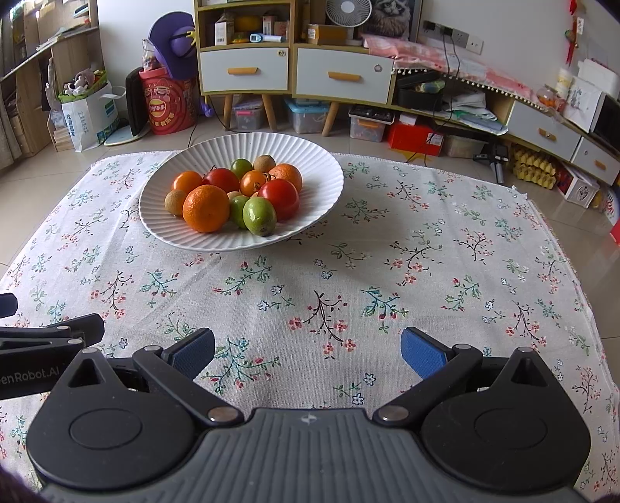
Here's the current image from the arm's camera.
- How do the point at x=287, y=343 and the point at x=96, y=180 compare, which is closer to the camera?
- the point at x=287, y=343
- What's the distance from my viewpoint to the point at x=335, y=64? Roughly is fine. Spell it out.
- eighty-five centimetres
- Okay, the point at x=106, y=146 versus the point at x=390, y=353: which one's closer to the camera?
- the point at x=390, y=353
